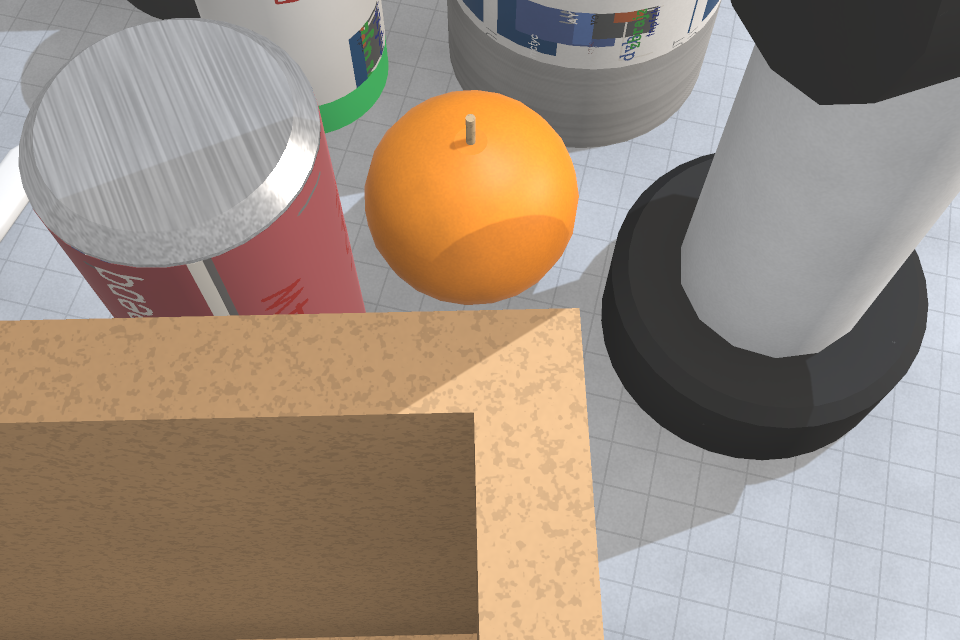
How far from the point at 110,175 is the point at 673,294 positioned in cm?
15.4

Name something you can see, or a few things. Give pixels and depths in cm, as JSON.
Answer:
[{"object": "can", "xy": [190, 175], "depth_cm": 17.3}]

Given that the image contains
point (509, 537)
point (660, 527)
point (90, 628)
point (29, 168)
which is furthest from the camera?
point (660, 527)

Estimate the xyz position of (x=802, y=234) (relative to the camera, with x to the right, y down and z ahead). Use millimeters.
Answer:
(68, -18, 215)

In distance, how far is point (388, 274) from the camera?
1.038 ft

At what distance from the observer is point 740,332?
260 millimetres

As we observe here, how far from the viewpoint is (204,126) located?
0.582 feet

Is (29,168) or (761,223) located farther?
(761,223)

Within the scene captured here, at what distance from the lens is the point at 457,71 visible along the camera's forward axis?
1.129 ft

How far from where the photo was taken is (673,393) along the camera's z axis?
27.0 cm

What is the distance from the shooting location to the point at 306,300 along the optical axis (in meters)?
0.204

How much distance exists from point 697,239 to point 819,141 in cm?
6.7

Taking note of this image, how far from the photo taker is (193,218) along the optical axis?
0.556 ft

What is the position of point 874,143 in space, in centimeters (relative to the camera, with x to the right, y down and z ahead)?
(7.1, -3.2, 18.4)

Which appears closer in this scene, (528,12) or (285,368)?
(285,368)

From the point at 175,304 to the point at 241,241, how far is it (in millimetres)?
21

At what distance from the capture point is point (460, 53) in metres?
0.332

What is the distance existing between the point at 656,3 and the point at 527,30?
0.037 meters
